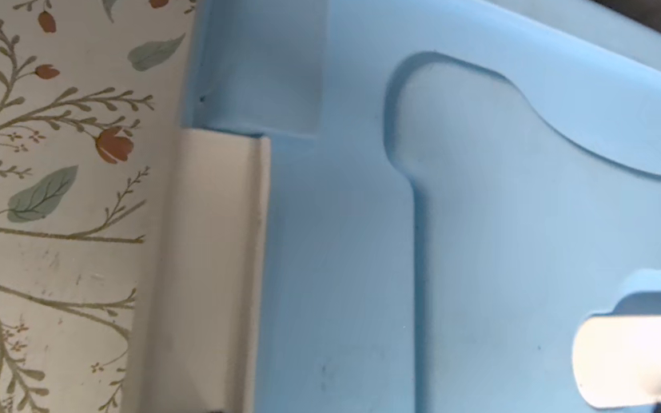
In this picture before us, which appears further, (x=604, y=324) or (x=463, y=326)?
(x=604, y=324)

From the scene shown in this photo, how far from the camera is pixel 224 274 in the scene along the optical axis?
115mm

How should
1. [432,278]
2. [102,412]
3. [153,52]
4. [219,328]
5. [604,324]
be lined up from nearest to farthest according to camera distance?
[219,328]
[432,278]
[604,324]
[102,412]
[153,52]

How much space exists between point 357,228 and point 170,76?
8.13 inches

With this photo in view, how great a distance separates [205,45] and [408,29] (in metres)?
0.054

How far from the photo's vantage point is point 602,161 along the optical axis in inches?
6.92

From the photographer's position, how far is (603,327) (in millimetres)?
159

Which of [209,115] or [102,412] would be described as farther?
[102,412]

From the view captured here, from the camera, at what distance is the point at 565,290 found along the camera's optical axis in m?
0.155

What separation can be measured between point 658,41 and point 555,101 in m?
0.074

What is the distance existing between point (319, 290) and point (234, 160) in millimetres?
32

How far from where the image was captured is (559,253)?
0.157 metres

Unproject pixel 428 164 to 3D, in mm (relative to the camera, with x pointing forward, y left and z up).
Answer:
(141, -27, 11)

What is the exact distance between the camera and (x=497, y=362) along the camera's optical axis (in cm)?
13.9

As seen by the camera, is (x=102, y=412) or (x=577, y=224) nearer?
(x=577, y=224)

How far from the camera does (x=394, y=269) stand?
0.431 ft

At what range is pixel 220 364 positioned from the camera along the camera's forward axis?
11.2cm

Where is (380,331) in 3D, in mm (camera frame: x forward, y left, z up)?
(127, -13, -26)

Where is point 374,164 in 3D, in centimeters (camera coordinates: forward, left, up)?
(13.4, -1.2, 1.0)

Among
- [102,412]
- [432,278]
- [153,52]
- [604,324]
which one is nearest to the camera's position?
[432,278]

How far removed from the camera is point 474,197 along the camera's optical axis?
0.146 m

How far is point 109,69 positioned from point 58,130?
0.118ft
